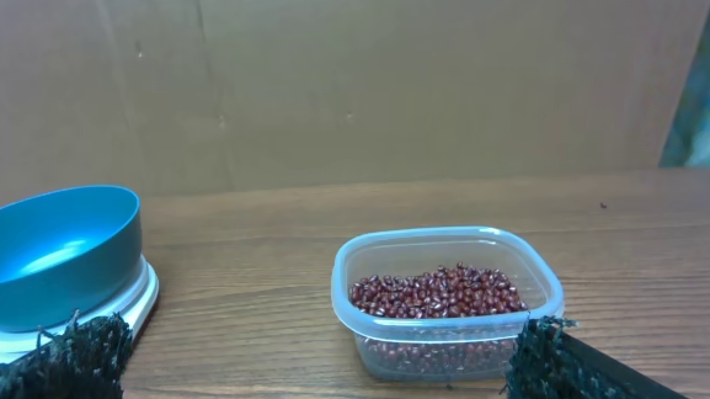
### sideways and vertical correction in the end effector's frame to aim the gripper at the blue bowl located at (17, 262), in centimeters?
It's 30.7 cm left and 15.5 cm down.

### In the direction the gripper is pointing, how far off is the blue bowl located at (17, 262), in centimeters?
That'd be 25.4 cm.

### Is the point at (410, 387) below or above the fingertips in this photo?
The point at (410, 387) appears below the fingertips in the photo.

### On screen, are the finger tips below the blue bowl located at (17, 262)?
Yes.

